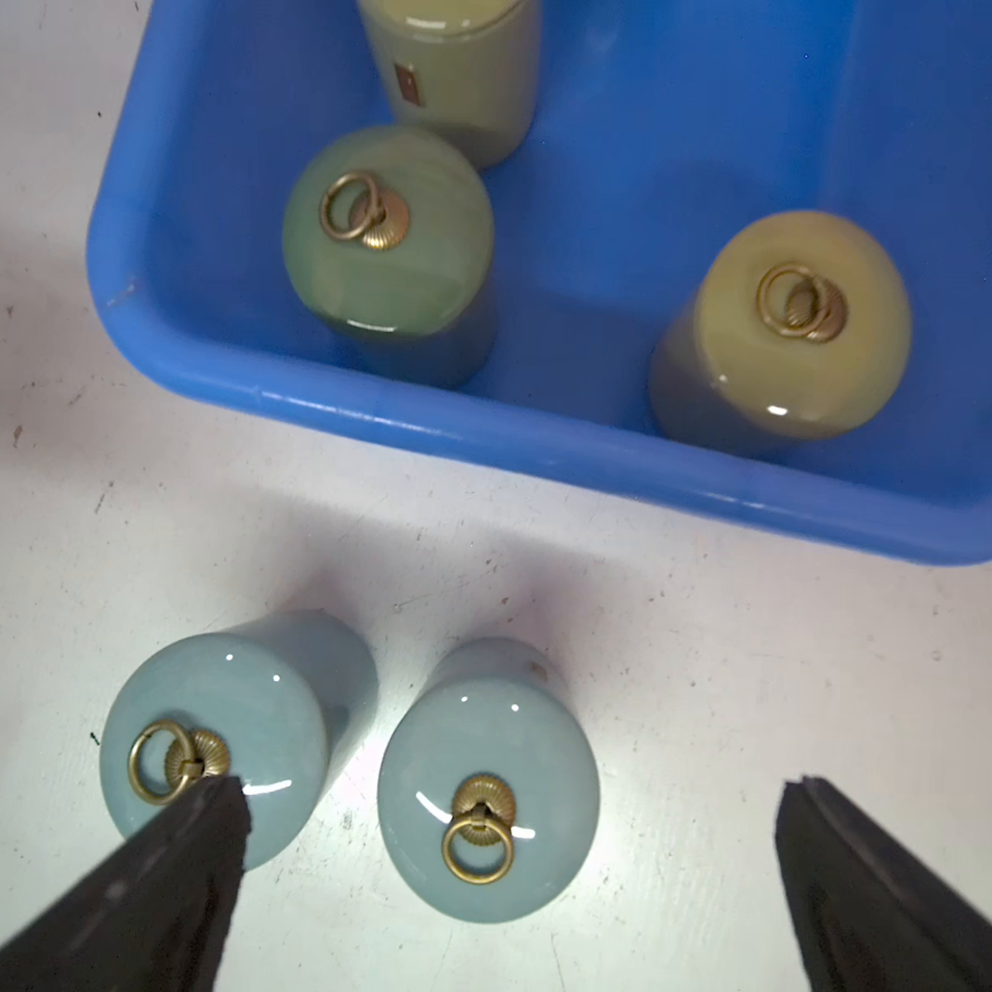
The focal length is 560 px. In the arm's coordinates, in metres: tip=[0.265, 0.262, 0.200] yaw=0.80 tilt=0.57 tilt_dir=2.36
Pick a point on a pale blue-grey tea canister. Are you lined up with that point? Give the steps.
Pale blue-grey tea canister: at (491, 773)
Where the gripper would land: (523, 681)
Offset right in the image ≈ -0.010 m
Offset up in the image ≈ -0.027 m
Image right, in the arm's axes = (cos(yaw), sin(yaw)) = (cos(0.80), sin(0.80)) = (0.697, 0.717)
Image up, in the arm's axes = (-sin(yaw), cos(yaw)) = (-0.717, 0.697)
Move = offset right · image right + offset up · image up = -0.010 · (0.697, 0.717) + (-0.027) · (-0.717, 0.697) = (0.012, -0.026) m
Goal = tip + move = (0.265, 0.262) + (0.012, -0.026) = (0.277, 0.236) m
Length of the move = √(0.012² + (-0.026)²) = 0.029 m
Lined up (within 0.02 m)? 0.029 ≥ 0.02, so no
